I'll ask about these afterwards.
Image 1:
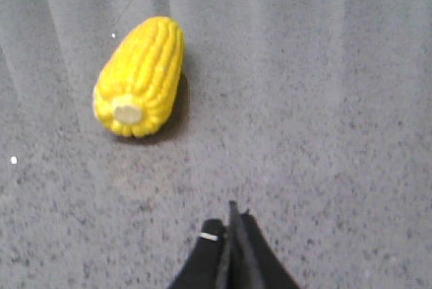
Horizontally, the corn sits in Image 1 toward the left.
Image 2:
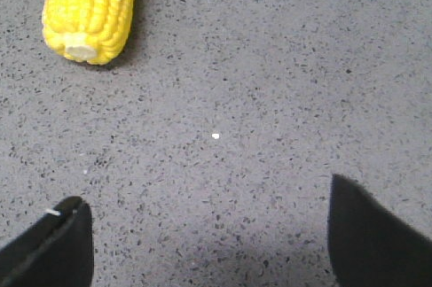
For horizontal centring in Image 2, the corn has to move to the right.
